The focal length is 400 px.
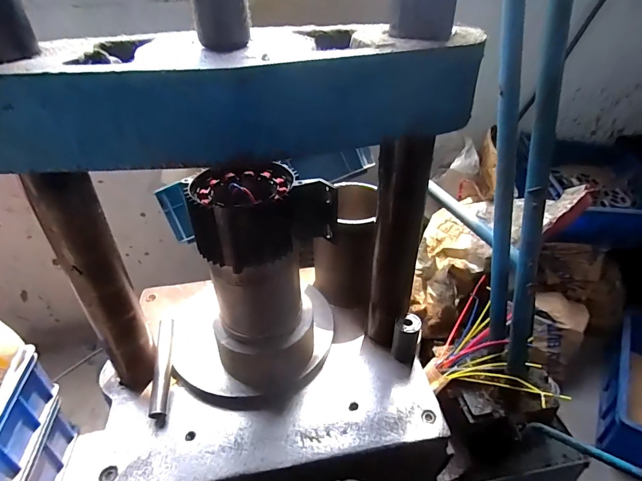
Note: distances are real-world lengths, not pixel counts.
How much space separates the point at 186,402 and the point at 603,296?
3.994ft

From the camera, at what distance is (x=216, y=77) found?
0.323 meters

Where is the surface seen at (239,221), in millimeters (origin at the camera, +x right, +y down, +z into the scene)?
(-90, -20, 443)

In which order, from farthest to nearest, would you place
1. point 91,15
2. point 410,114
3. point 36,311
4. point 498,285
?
point 36,311 > point 91,15 > point 498,285 > point 410,114

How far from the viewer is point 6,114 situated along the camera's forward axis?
0.336 meters

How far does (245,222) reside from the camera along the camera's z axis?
1.468 ft

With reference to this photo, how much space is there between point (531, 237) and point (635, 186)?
0.929m

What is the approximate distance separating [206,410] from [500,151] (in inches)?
21.85

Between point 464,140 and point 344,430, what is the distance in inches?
33.99

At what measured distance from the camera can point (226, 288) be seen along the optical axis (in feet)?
1.666

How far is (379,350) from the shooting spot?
0.651m

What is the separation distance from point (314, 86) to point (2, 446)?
89.1 cm

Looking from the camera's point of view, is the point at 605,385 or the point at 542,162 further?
the point at 605,385

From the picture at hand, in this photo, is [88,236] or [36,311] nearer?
[88,236]

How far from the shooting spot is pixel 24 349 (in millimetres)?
844

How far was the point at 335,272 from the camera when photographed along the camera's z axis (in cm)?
70.1

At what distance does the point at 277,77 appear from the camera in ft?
1.099

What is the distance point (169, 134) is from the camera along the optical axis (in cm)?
34.8

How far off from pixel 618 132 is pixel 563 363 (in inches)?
30.47

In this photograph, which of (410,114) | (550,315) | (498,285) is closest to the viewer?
(410,114)

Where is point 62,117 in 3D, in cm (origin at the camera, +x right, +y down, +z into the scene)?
(-21.7, -10.3, 33.6)

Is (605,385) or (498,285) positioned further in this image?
(605,385)

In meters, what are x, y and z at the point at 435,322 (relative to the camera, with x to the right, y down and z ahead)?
(0.229, 0.164, 0.801)
